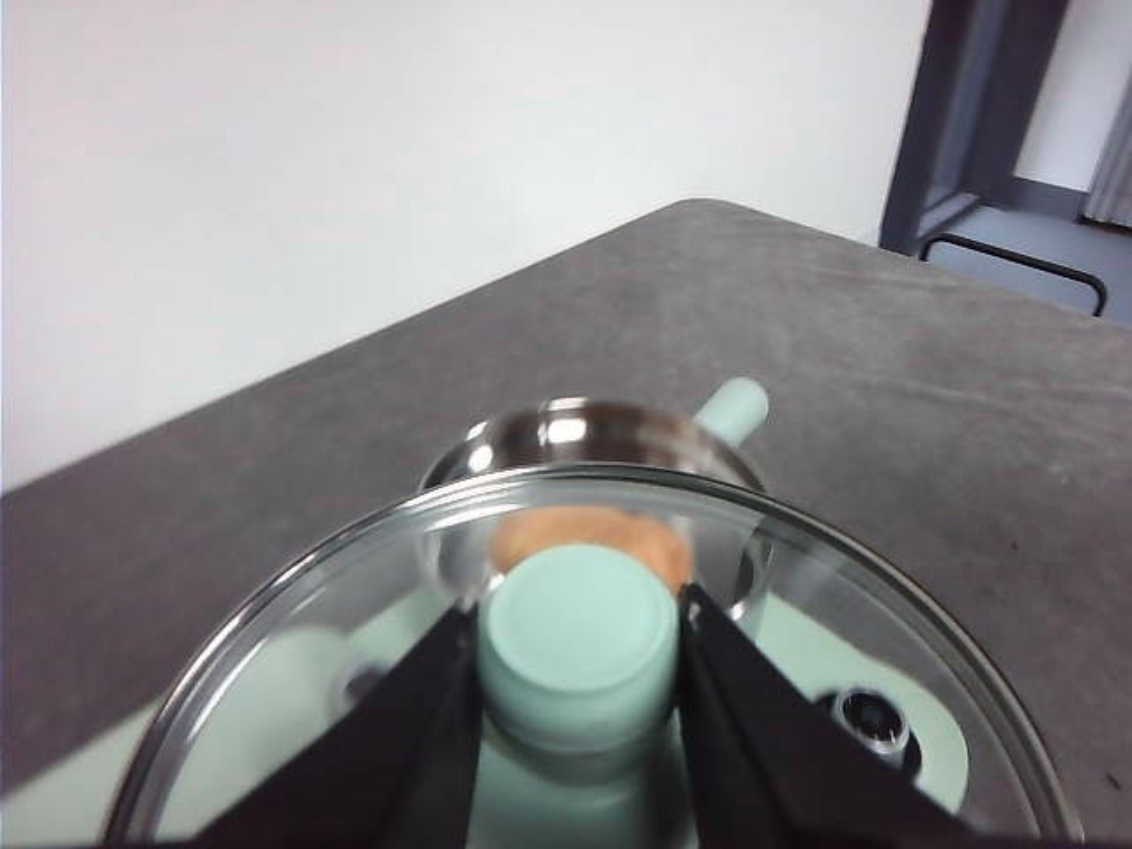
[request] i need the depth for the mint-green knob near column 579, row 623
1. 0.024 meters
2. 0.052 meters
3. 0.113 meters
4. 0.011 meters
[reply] 3. 0.113 meters
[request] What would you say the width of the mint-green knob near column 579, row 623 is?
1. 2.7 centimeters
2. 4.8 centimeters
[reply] 1. 2.7 centimeters
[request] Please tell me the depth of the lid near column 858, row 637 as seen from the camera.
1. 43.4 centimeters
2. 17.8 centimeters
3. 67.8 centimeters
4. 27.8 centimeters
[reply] 2. 17.8 centimeters
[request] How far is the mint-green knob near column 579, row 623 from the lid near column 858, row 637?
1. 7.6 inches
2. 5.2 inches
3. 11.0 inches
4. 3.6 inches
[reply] 4. 3.6 inches
